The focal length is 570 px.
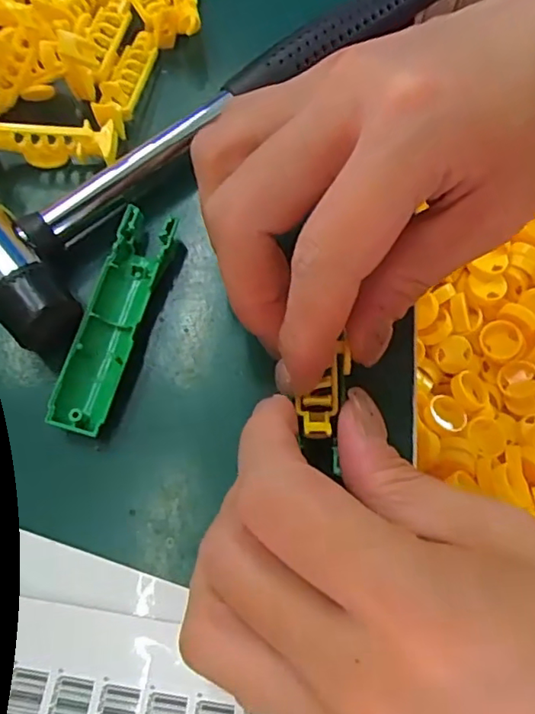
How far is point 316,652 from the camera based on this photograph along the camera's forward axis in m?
0.12

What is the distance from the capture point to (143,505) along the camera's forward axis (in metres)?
0.18

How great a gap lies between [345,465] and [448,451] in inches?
4.37

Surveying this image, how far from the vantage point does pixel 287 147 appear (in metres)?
0.14

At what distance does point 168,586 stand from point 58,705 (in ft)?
0.13

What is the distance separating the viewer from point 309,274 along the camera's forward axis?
0.461ft

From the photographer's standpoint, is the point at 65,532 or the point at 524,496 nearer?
the point at 65,532

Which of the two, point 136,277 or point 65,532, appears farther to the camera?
point 136,277

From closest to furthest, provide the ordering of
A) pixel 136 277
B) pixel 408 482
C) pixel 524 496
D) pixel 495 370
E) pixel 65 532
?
pixel 408 482
pixel 65 532
pixel 136 277
pixel 524 496
pixel 495 370

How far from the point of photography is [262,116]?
0.15m

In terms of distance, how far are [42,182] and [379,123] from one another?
0.495 feet

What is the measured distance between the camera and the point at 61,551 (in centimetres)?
17.0

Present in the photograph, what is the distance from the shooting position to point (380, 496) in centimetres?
15.1

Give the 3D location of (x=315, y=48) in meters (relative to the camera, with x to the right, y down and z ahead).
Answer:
(0.018, -0.114, 0.209)

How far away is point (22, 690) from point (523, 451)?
214mm

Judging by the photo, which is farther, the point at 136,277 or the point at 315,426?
the point at 136,277

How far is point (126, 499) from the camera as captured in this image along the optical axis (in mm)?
176

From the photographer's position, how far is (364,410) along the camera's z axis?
164mm

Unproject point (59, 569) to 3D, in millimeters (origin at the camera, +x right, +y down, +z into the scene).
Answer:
(-62, 63, 168)

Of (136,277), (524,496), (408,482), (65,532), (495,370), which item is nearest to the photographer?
(408,482)

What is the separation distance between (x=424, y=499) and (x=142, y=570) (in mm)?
85

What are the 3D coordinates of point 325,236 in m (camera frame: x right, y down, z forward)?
(0.014, -0.029, 0.136)

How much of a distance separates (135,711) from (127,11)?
24.2cm
